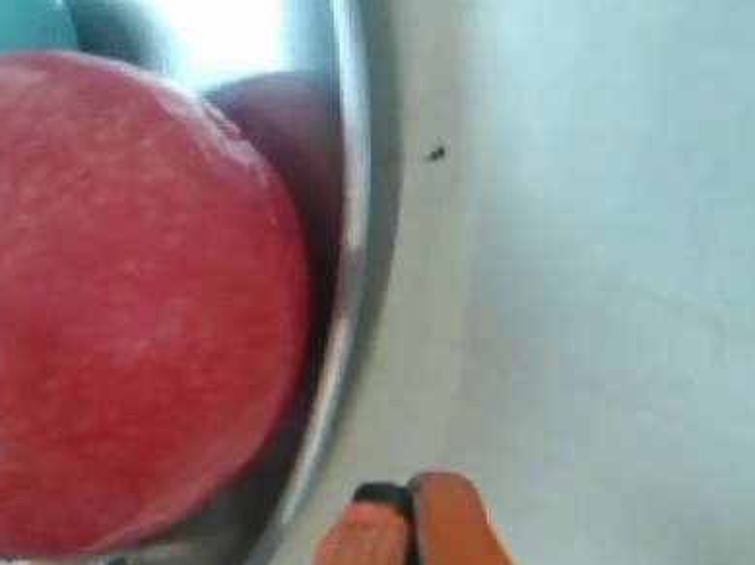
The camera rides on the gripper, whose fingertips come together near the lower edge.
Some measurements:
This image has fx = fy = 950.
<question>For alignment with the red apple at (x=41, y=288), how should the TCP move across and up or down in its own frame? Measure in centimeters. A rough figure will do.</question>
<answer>left: 5 cm, then up: 3 cm</answer>
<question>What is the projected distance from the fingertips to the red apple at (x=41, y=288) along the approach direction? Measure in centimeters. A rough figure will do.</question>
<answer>1 cm</answer>
